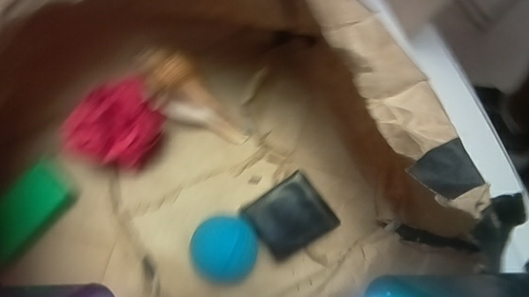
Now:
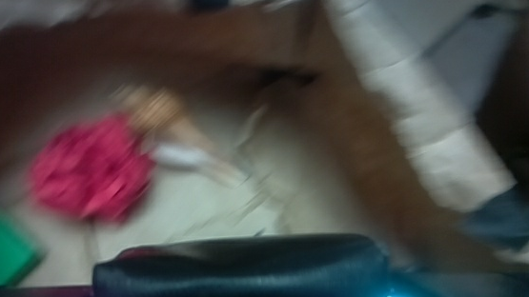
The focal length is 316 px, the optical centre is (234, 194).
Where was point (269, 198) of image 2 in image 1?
[269, 154]
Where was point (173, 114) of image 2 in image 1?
[185, 75]
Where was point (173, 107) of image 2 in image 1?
[185, 68]
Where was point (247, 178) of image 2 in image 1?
[250, 135]
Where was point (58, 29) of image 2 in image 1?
[85, 2]
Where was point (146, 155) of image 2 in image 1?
[157, 111]
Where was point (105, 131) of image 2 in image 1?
[124, 88]
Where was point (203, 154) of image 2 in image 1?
[210, 112]
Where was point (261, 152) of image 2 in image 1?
[265, 112]
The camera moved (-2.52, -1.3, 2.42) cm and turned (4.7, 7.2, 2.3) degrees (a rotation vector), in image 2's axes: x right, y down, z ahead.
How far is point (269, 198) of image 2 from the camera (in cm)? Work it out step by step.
Match in image 1: (269, 154)
Lens distortion: small
Corrected for the turn = (269, 154) rotated by (-4.7, -7.2, -2.3) degrees = (228, 180)
Parallax in x = 228 - 269 = -41 px
Pixels from centre = 228 - 234 = -6 px
Depth = (focal length * move right - pixels from centre * move ahead) / parallax = (316 * (-2.52) - (-6) * 2.42) / (-41) = (-796.32 - (-14.52)) / (-41) = -781.8 / (-41) = 19.1 cm
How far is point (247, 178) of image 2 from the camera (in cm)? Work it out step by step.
Match in image 1: (250, 135)
Lens distortion: small
Corrected for the turn = (250, 135) rotated by (-4.7, -7.2, -2.3) degrees = (208, 162)
Parallax in x = 208 - 247 = -39 px
Pixels from centre = 208 - 234 = -26 px
Depth = (focal length * move right - pixels from centre * move ahead) / parallax = (316 * (-2.52) - (-26) * 2.42) / (-39) = (-796.32 - (-62.92)) / (-39) = -733.4 / (-39) = 18.8 cm
